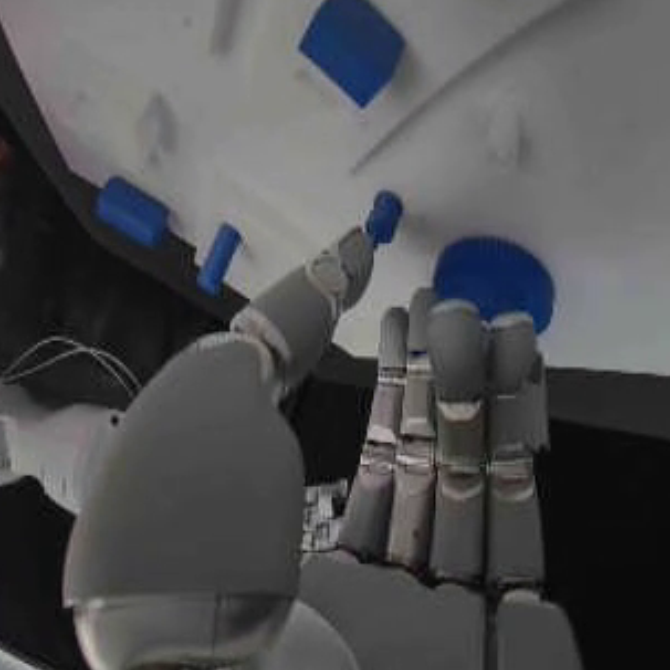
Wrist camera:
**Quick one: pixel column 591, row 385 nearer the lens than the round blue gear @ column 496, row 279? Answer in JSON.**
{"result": false}

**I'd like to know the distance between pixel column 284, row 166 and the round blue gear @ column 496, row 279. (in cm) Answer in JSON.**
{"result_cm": 10.9}

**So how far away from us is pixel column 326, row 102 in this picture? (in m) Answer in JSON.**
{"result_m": 0.100}

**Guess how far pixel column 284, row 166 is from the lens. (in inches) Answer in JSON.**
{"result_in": 5.7}

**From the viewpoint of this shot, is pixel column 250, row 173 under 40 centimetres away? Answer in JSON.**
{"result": true}

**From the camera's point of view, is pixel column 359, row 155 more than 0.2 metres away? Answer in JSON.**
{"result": false}

